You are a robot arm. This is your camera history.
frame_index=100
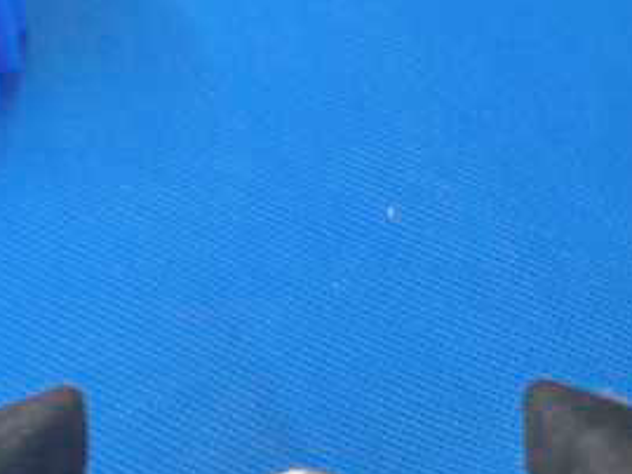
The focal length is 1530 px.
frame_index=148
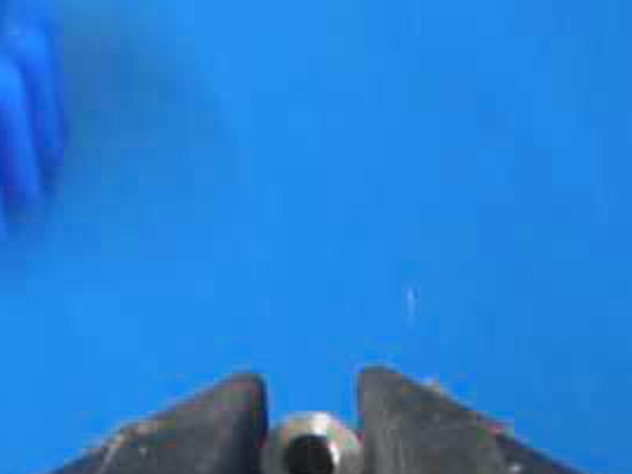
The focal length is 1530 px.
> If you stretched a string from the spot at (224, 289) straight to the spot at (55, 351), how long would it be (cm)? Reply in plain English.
approx 3 cm
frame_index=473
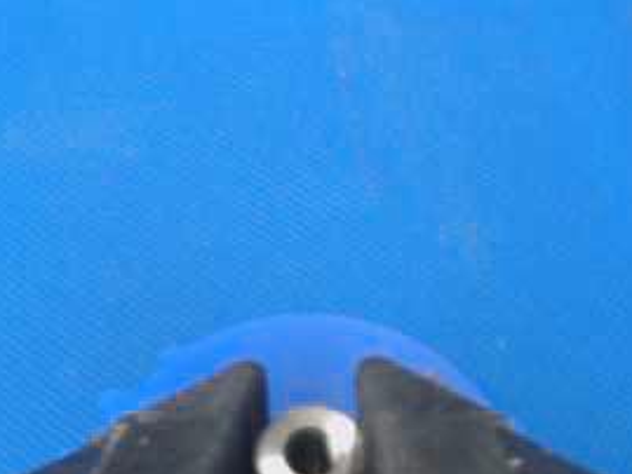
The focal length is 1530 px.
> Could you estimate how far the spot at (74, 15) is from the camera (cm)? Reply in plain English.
Approximately 25 cm.
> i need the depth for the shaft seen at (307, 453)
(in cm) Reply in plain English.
Estimated at 15 cm.
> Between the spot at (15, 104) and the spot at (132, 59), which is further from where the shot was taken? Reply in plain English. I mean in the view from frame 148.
The spot at (132, 59) is the more distant one.
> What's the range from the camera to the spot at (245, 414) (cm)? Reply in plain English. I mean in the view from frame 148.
I'd estimate 14 cm.
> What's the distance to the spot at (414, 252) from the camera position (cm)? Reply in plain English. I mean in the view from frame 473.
Roughly 23 cm from the viewpoint.
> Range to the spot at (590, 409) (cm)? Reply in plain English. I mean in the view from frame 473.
Depth: 22 cm.
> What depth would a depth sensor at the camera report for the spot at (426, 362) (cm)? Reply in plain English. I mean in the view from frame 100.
Roughly 23 cm from the viewpoint.
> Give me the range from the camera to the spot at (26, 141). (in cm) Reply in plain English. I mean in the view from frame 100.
That's 26 cm.
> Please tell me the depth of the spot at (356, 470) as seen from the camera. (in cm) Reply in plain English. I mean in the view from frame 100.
Depth: 22 cm.
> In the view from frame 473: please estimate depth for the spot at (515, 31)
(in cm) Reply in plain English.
Around 26 cm.
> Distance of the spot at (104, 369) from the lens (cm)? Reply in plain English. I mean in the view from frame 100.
The camera is 23 cm from the spot at (104, 369).
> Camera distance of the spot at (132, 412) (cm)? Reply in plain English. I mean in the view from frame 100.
23 cm, roughly.
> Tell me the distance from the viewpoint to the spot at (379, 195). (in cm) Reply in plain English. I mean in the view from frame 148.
Close to 28 cm.
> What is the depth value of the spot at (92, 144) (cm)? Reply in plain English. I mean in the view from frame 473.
Estimated at 24 cm.
